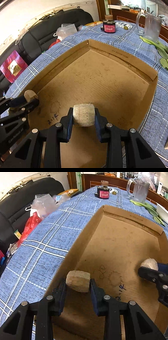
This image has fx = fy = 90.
Please tell me the depth of the tan fruit chunk at x=78, y=281 as seen from the camera. Measure in millimeters. Leave out the unit.
102
Work out how far the spot at pixel x=100, y=319 is from the camera's viewpoint. Measure in millimeters. Leave out the unit.
102
From this vantage point, how far off is the spot at pixel x=21, y=285 in millimeters? Leave out the unit.
122
Is the spot at pixel x=130, y=232 further away from the camera than the spot at pixel x=135, y=250?
Yep
how far away is the empty cardboard box at x=91, y=224 from the camera in this shot
Measure in millimeters. Leave out the unit.
174
Find the depth of the spot at pixel x=100, y=244. Measure in millimeters. Leave out the unit.
176
